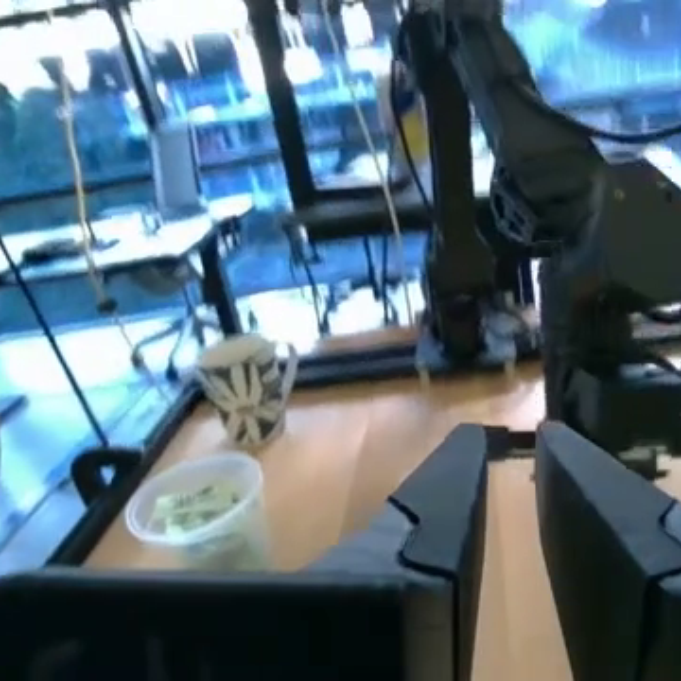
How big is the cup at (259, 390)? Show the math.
Physical span ~ 12.0 cm
Edge pixels: (233, 337), (280, 431)
Apparent span = sqrt((280 - 233)**2 + (431 - 337)**2) = 105 px
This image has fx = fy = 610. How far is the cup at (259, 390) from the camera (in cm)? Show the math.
Depth = focal length * physical span / apparent span = 610 * 12.0 / 105 = 69.7 cm
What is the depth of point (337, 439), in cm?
68.1
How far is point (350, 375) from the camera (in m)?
0.795
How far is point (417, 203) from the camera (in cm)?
102.2
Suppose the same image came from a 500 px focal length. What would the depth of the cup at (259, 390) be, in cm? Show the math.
Depth = focal length * physical span / apparent span = 500 * 12.0 / 105 = 57.1 cm
